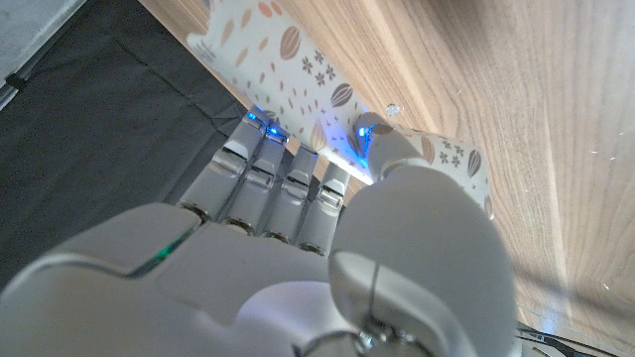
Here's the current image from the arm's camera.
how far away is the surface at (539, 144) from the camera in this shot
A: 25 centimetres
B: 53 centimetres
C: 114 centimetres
A: 25 centimetres
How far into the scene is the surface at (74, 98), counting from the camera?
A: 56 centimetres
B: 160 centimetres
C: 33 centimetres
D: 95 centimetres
A: 56 centimetres
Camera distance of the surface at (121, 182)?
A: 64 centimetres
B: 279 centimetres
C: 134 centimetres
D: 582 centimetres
A: 64 centimetres
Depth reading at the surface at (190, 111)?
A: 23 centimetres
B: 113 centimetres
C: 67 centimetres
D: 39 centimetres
C: 67 centimetres
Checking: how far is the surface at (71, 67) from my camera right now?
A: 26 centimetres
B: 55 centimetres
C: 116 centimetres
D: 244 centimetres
B: 55 centimetres
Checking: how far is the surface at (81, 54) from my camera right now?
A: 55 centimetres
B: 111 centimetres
A: 55 centimetres
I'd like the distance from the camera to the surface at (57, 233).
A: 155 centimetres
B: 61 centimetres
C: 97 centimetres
B: 61 centimetres
